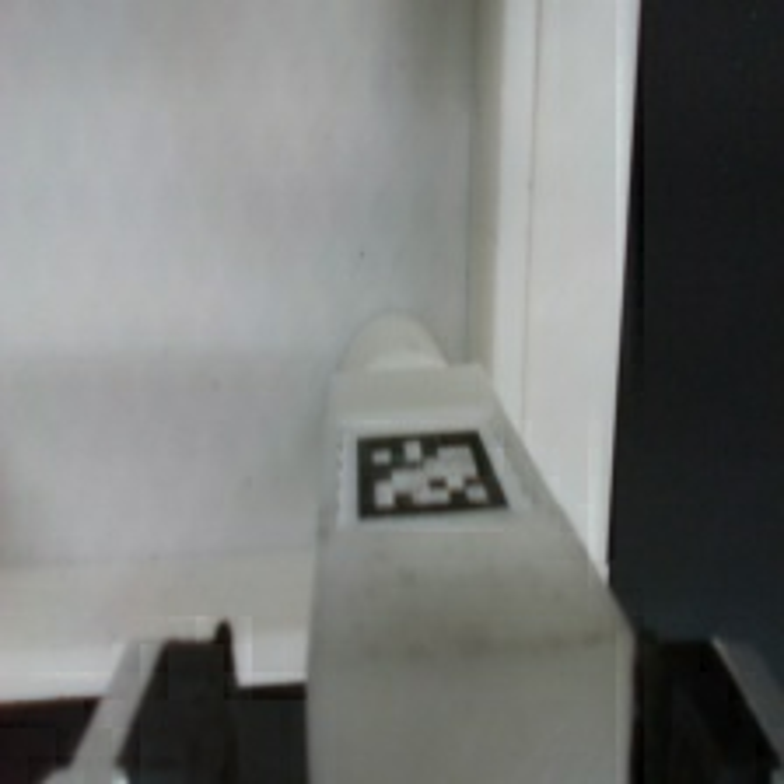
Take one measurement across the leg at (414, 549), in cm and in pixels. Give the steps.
Real span ≈ 3.2 cm
Opposite edges: (320, 549), (582, 549)
Apparent span = 582 - 320 = 262 px
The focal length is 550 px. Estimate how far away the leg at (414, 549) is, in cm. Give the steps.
Depth = focal length · real span / apparent span = 550 · 3.2 / 262 = 6.7 cm
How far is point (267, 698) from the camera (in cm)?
15.3
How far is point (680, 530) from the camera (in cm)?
15.9
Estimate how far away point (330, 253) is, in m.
0.138
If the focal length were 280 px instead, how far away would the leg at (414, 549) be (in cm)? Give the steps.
Depth = focal length · real span / apparent span = 280 · 3.2 / 262 = 3.4 cm
